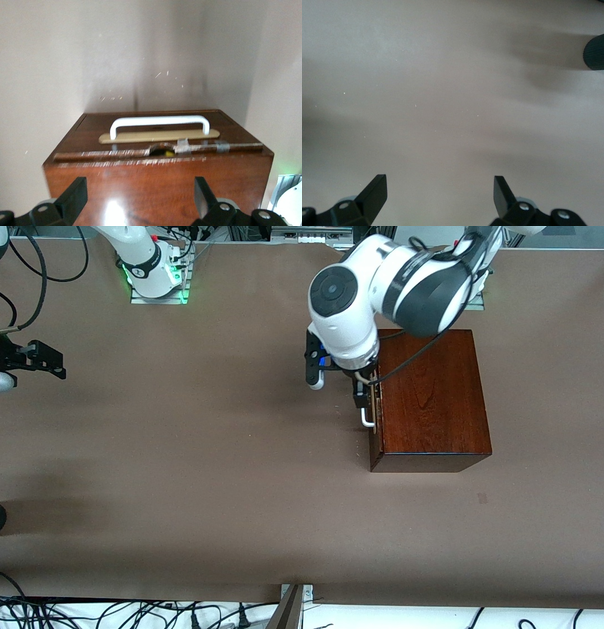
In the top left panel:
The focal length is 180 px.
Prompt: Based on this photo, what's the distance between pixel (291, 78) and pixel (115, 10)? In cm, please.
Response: 44.3 centimeters.

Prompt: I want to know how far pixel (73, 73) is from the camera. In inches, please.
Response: 16.0 inches.

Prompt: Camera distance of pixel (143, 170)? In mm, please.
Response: 264 millimeters.

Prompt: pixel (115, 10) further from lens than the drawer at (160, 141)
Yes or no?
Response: Yes.

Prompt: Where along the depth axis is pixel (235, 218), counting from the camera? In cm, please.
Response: 9.7 centimeters.

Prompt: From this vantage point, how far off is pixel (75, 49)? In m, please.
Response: 0.388 meters.

